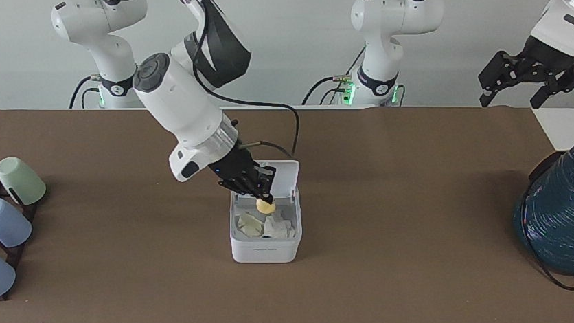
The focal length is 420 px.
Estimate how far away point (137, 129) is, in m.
1.191
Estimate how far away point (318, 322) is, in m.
0.880
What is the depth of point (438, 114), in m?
1.240
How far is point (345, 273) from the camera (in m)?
0.946
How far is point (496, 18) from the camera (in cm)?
175.0
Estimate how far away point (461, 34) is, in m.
1.813
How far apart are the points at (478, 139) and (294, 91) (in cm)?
99.8
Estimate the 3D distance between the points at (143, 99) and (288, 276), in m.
0.517
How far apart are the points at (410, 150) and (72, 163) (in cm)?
91.0
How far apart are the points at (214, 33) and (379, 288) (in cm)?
63.0
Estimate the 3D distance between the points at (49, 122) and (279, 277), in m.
0.793
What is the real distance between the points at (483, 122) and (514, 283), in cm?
50.1
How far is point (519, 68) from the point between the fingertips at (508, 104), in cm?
9.8
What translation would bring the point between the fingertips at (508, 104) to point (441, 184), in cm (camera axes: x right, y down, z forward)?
4.2, 13.6, 35.3
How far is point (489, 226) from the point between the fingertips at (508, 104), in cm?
39.5
